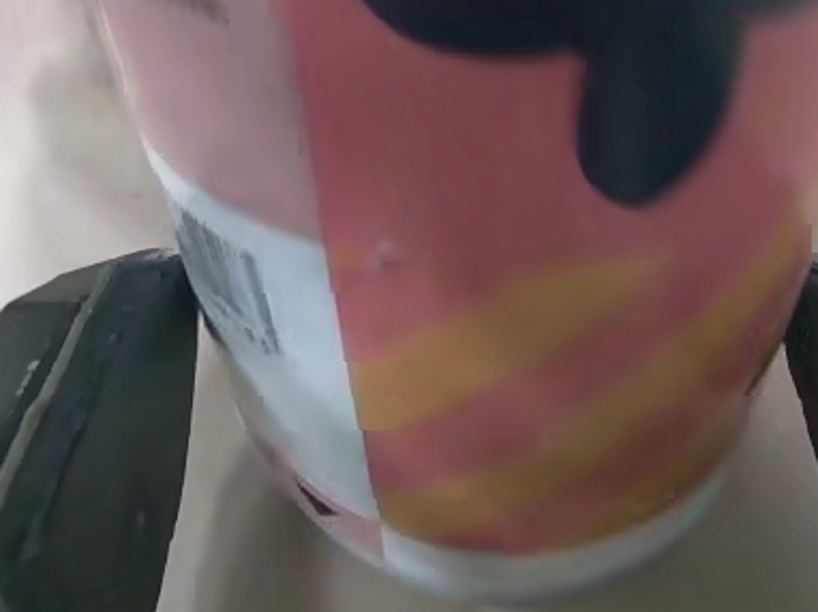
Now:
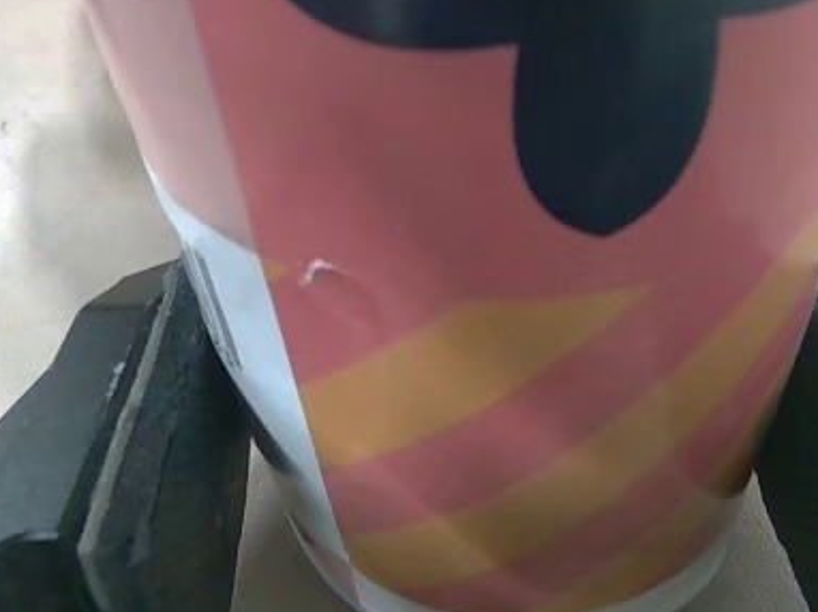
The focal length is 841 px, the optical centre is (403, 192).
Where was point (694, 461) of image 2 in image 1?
on the gripper
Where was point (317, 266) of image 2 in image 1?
moved
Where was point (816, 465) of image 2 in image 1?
on the gripper
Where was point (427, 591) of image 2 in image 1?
on the gripper
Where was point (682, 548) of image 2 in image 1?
on the gripper
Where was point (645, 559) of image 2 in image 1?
on the gripper
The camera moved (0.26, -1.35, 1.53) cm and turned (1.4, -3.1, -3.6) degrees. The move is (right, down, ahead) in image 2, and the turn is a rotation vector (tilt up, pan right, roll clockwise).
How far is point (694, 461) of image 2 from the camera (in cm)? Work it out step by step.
In image 1: it moves with the camera, so can't triangulate
Depth ≈ 6.6 cm
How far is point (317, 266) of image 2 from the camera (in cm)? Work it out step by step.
In image 1: it moved, so can't triangulate
Depth ≈ 5.5 cm
